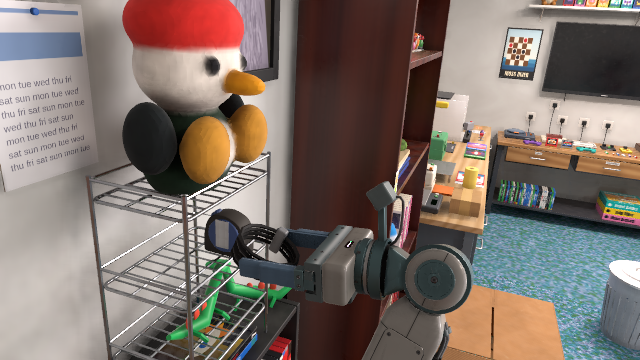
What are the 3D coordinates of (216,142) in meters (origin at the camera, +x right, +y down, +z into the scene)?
(-0.120, -0.043, 0.521)

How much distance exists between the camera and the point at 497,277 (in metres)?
3.130

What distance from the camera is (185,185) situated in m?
0.572

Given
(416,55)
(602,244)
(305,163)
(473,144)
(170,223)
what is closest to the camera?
(170,223)

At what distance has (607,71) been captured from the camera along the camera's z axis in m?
3.870

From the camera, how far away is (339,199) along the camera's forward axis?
121.8 cm

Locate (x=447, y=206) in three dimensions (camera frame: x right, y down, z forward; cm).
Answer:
(60.0, 12.5, 212.0)

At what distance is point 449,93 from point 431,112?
1880mm

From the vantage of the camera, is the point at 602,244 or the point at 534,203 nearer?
the point at 602,244

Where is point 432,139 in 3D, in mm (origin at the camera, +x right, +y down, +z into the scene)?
(690, -248, 2763)

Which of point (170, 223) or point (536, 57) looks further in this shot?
point (536, 57)

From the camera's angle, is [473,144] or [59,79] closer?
[59,79]

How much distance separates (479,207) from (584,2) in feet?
9.143

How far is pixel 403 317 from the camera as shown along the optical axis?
18.58 inches

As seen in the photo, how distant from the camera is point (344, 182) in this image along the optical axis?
3.931ft

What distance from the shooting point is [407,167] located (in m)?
1.466

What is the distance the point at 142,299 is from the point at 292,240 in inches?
8.11

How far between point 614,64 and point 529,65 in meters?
0.660

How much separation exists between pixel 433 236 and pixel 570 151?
2.363 m

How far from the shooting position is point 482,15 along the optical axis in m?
4.151

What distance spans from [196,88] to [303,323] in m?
1.025

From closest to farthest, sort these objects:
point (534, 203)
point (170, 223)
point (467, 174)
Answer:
point (170, 223)
point (467, 174)
point (534, 203)

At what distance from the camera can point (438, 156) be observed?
2780mm
